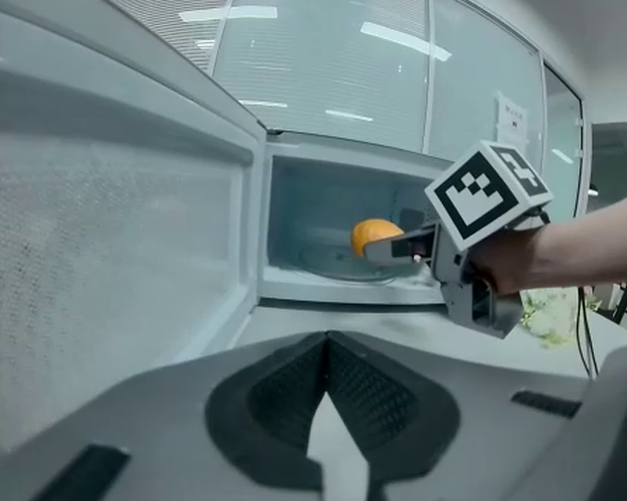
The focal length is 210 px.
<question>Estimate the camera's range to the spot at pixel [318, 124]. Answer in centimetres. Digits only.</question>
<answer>84.2</answer>
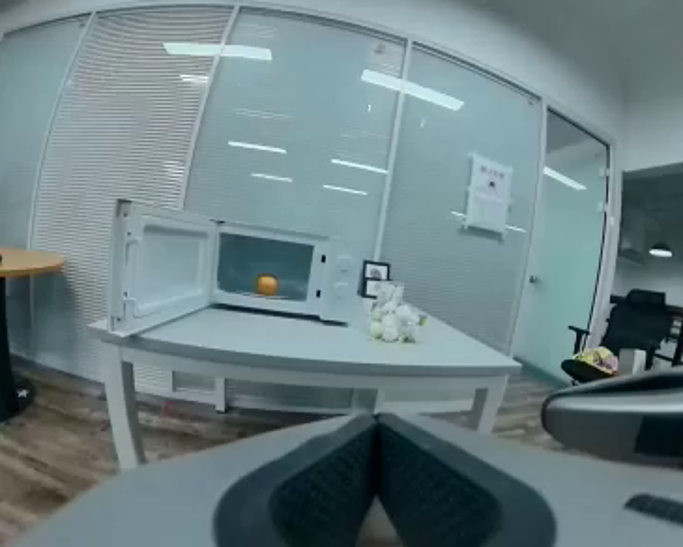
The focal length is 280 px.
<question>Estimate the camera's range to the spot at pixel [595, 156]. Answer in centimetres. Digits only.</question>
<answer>182.3</answer>
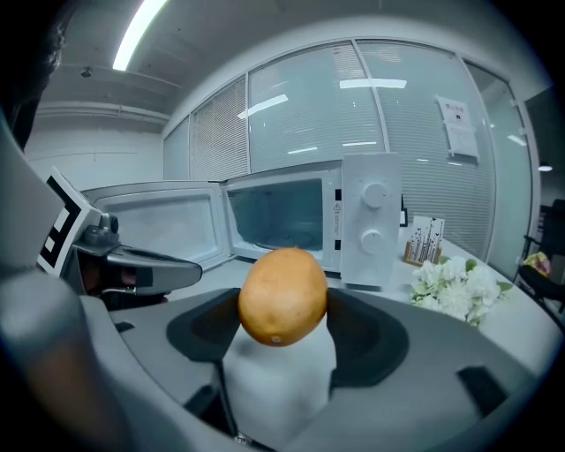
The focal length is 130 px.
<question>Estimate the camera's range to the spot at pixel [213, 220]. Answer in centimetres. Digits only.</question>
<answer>35.6</answer>
